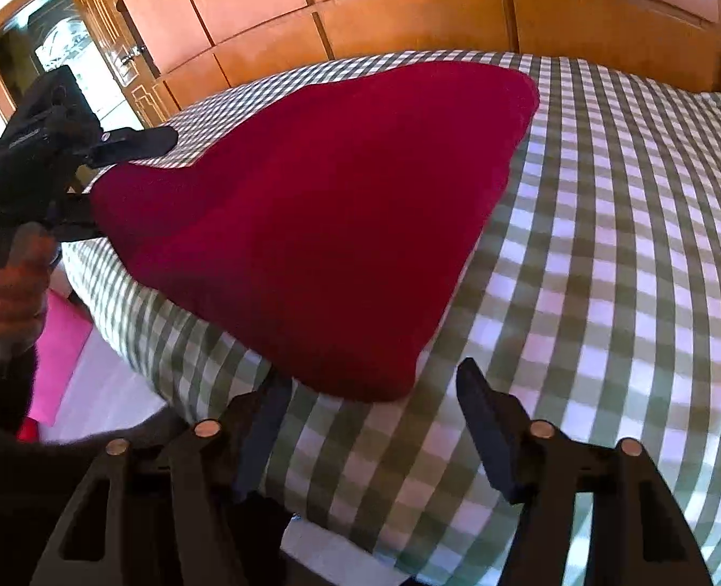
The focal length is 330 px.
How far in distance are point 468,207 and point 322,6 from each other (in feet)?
2.02

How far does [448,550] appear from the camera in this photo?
0.10m

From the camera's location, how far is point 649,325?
0.377 ft

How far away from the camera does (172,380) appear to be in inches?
7.55

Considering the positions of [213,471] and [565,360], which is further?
[565,360]

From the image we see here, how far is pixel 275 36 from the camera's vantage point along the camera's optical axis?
57.1 cm

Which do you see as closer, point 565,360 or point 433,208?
point 565,360

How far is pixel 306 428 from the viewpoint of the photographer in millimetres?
143

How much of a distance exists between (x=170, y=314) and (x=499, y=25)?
0.58 meters

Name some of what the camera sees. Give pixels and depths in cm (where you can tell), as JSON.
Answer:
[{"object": "folded red garment", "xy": [319, 225]}, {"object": "green-and-white checked sheet", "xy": [640, 257], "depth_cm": 13.6}]

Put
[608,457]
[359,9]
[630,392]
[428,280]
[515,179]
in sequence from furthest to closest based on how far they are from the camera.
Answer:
[359,9] → [515,179] → [428,280] → [630,392] → [608,457]

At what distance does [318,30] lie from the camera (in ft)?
1.73

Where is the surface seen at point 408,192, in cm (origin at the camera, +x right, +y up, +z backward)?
(2.6, 5.6, -17.7)

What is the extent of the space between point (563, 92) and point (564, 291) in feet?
0.89

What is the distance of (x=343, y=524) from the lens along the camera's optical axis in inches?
4.66

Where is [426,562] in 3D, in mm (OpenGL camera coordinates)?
(26, -111, -99)

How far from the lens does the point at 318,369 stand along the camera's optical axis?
148 mm

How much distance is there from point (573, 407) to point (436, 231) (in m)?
0.11
